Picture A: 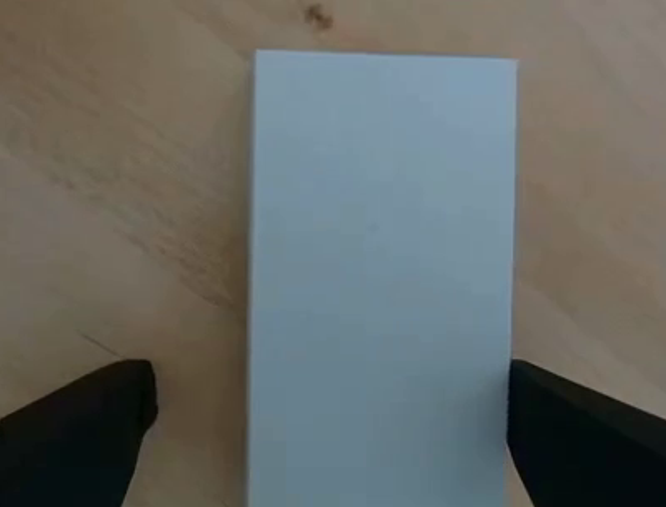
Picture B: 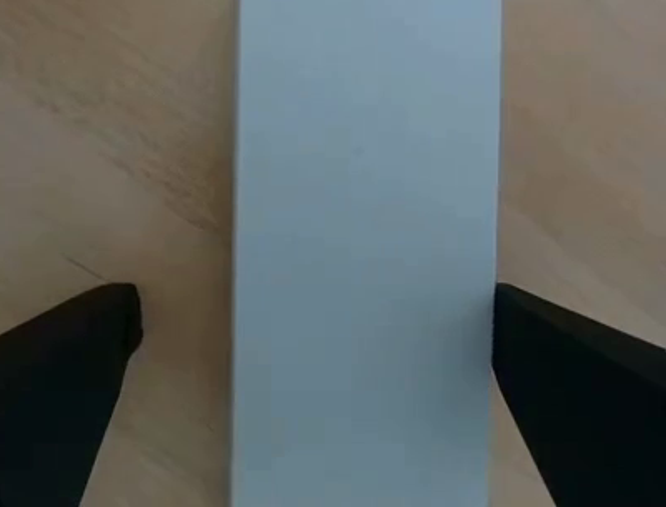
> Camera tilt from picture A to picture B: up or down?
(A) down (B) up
A
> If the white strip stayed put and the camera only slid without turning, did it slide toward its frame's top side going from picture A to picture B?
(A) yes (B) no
B
